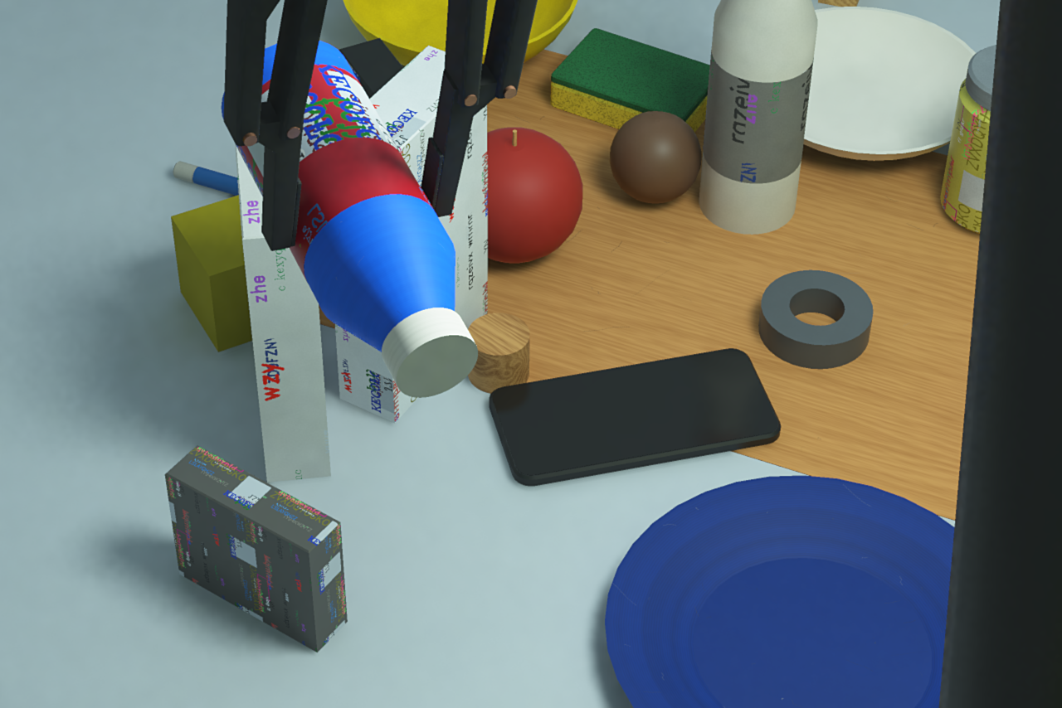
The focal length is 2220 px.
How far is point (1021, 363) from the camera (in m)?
0.574
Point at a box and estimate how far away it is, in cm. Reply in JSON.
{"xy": [284, 349], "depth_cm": 114.0}
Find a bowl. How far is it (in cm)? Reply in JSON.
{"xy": [883, 84], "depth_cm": 146.8}
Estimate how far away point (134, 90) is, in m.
1.460
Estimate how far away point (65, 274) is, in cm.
132.7
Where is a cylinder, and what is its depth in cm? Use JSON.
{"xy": [499, 351], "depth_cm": 123.8}
